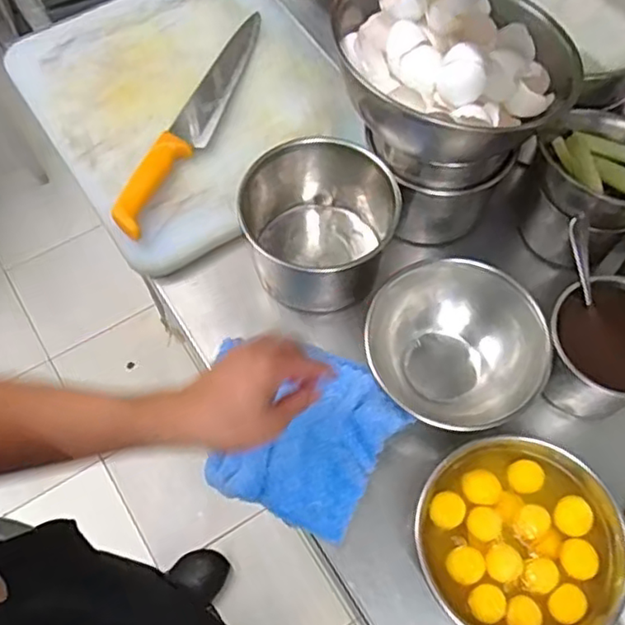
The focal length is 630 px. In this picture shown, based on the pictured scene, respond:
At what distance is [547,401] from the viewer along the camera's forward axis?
2.083ft

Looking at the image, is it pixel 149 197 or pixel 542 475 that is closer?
pixel 542 475

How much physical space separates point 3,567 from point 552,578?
42.1 cm

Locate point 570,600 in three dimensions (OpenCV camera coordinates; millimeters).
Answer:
(208, 232, 496)

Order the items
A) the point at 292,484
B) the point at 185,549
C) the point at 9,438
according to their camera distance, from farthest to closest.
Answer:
the point at 185,549 → the point at 292,484 → the point at 9,438

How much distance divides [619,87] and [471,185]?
0.602ft

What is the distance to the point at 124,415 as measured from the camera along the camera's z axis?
1.384 ft

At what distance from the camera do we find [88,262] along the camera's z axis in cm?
171.8

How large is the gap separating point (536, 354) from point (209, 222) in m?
0.36

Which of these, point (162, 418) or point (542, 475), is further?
point (542, 475)

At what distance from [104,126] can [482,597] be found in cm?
64.4

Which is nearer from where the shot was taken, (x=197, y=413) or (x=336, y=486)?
(x=197, y=413)

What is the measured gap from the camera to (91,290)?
174.2cm

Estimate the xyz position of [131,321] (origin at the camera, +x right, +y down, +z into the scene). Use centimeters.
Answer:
(-46.9, 2.4, 162.0)

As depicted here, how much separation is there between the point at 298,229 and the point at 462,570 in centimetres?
39.1

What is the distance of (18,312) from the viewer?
168.6 cm

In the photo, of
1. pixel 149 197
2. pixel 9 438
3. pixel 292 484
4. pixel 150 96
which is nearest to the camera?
pixel 9 438

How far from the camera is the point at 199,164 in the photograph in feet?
2.36

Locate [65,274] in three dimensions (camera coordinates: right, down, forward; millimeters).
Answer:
(-669, -103, 1699)

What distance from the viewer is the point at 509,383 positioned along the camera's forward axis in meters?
0.58

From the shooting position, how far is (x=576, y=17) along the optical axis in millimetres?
711

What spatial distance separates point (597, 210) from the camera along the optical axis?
0.62 metres

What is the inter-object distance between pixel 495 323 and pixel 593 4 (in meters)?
0.38
